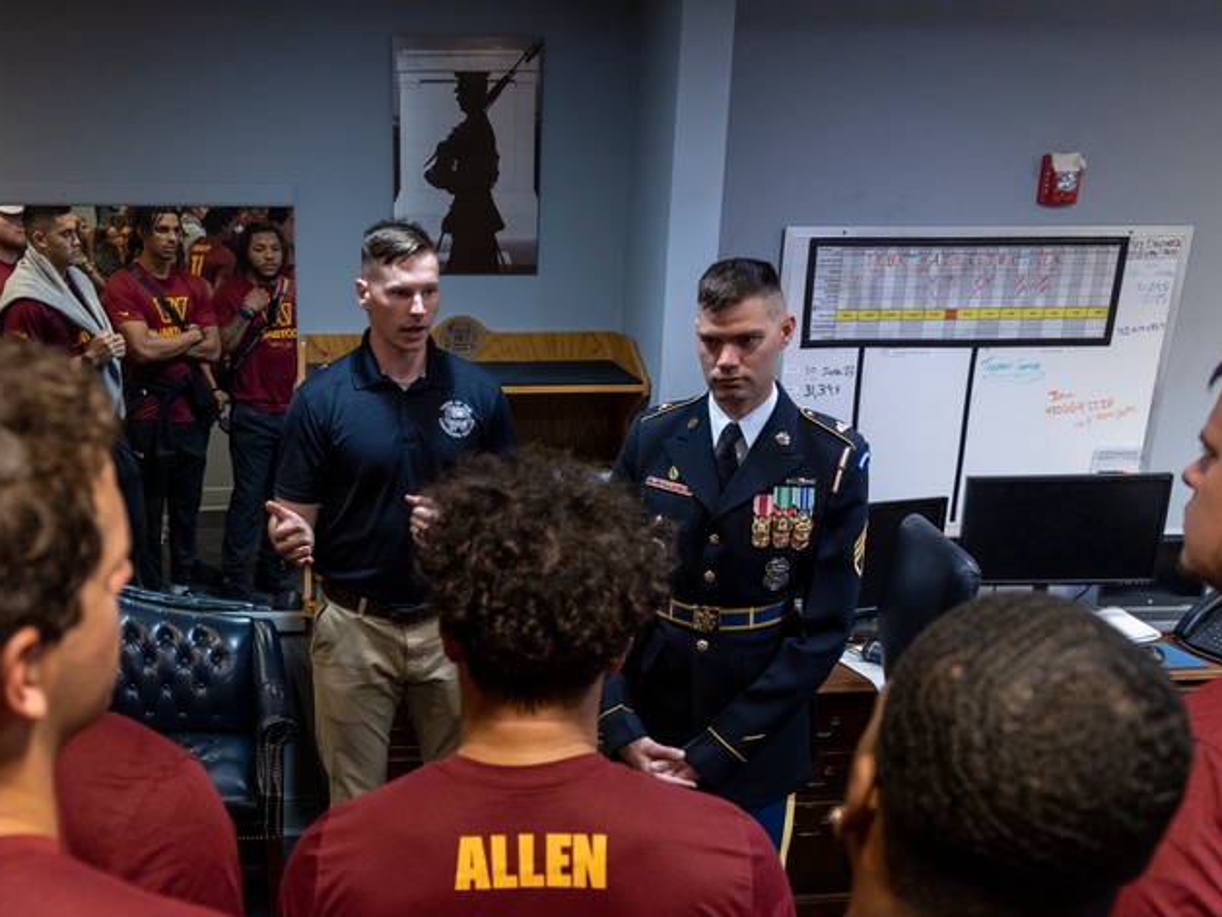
the man in navy polo shirt near (379, 509) width across (cm):
55
the soldier in dress blue uniform near (741, 560) compared to the computer monitor near (1065, 527), nearer:
soldier in dress blue uniform
the soldier in dress blue uniform near (741, 560) to the man in navy polo shirt near (379, 509) dist (cm):
84
depth reading for the man in navy polo shirt near (379, 509) (cm):
315
